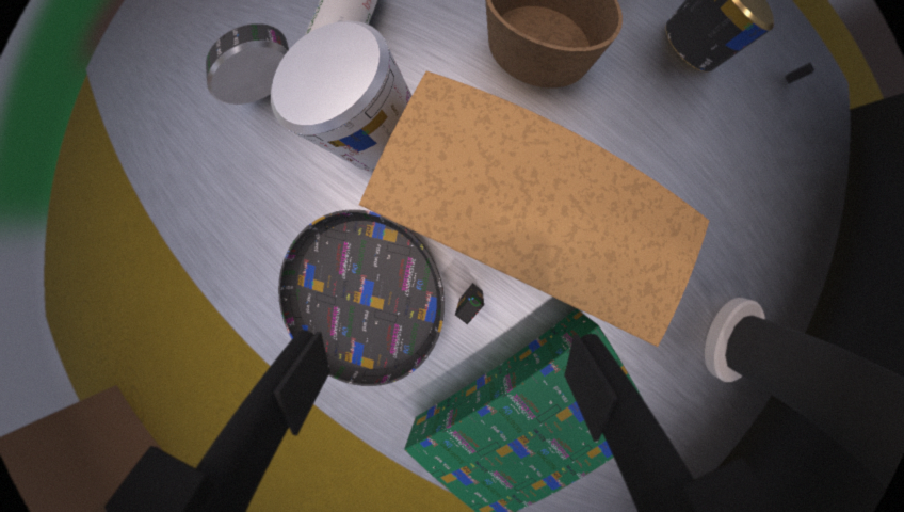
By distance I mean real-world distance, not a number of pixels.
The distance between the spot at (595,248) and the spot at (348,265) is 19.0 cm.
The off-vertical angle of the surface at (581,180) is 90°.
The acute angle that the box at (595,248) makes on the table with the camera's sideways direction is 25°.
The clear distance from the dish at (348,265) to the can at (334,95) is 3.3 cm.
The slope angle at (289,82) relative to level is 0°.
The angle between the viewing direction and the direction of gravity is 6°.
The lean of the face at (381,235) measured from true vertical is 90°.
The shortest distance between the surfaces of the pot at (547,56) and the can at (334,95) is 7.8 cm.
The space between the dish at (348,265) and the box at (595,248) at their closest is 0.5 cm.
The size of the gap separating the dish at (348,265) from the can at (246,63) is 15.4 cm.
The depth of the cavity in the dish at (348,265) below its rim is 1.8 cm.
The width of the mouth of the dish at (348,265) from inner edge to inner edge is 14.0 cm.
